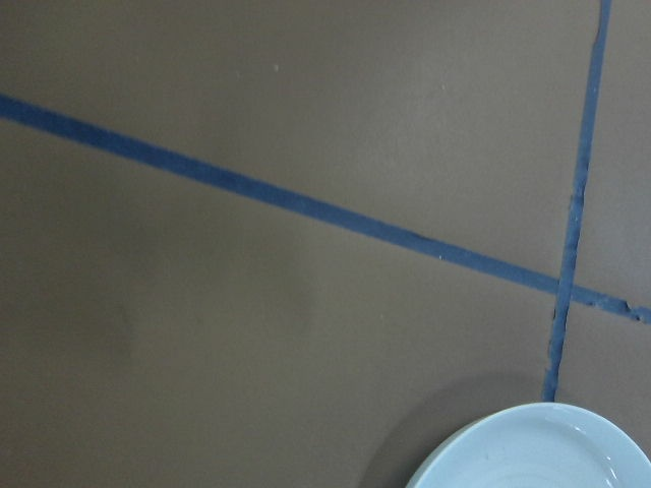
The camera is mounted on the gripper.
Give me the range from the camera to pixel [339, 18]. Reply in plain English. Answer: The scene depth at pixel [339, 18] is 268 mm.
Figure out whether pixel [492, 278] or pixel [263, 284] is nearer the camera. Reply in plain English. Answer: Of pixel [263, 284] and pixel [492, 278], the one in front from the camera's view is pixel [263, 284].
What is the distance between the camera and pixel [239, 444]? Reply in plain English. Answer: From the lens, pixel [239, 444] is about 231 mm away.
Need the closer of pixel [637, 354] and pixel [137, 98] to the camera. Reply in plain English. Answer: Between pixel [637, 354] and pixel [137, 98], the one that comes first in depth is pixel [137, 98].
